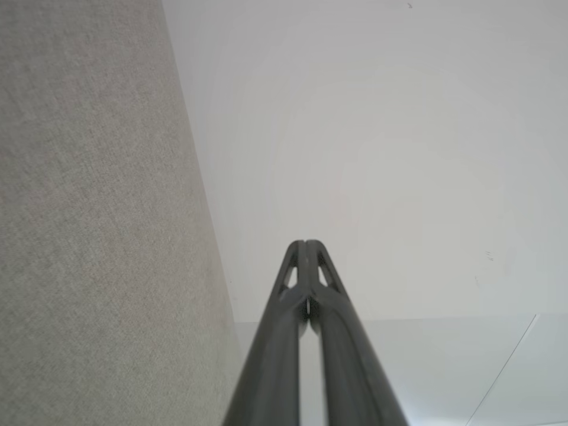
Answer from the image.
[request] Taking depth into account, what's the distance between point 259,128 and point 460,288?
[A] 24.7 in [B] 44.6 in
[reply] A
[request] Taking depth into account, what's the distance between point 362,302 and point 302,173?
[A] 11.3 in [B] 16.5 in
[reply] B
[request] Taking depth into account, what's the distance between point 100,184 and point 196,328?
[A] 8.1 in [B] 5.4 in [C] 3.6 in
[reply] A
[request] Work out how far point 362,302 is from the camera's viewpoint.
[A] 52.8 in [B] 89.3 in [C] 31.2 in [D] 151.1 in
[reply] C
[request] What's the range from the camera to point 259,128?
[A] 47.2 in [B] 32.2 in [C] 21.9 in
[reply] C
